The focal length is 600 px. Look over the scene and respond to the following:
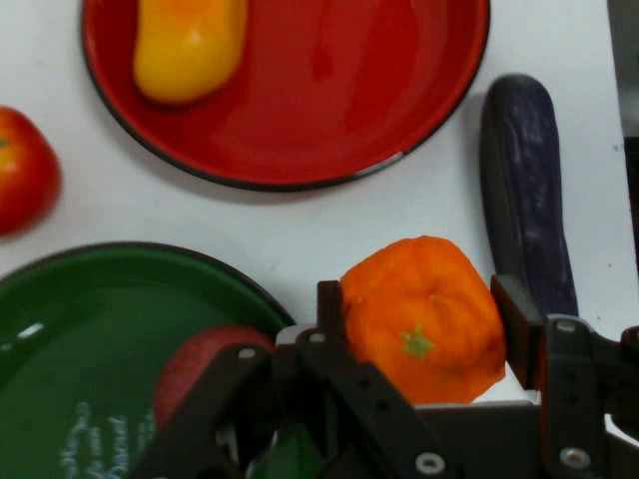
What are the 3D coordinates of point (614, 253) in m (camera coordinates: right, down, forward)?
(0.167, 0.009, 0.346)

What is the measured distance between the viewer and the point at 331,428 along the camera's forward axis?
121mm

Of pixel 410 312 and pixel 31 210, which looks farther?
pixel 31 210

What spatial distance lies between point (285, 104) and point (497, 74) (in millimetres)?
134

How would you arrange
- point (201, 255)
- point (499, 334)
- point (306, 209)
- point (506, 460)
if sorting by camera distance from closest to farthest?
point (506, 460), point (499, 334), point (201, 255), point (306, 209)

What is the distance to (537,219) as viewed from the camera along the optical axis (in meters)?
0.317

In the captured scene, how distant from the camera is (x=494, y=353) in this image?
0.173m

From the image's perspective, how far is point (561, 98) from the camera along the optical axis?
1.228 feet

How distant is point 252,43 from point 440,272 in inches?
9.69

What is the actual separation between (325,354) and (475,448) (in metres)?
0.040

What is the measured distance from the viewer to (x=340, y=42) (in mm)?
377

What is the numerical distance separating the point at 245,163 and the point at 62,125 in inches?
4.47

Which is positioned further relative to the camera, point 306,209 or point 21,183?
point 306,209

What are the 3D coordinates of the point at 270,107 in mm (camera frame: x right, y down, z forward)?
(-30, -79, 363)

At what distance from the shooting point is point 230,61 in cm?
34.6

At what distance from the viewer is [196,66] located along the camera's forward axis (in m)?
0.333

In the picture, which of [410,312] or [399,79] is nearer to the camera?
[410,312]

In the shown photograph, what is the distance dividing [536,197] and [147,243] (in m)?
0.202

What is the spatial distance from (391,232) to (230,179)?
96 mm

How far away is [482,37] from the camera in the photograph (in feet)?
1.142

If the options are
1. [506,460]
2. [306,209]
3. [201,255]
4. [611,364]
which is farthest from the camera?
[306,209]

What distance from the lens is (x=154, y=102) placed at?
353 mm

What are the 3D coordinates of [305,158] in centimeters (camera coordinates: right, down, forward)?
(-0.9, -4.7, 35.2)
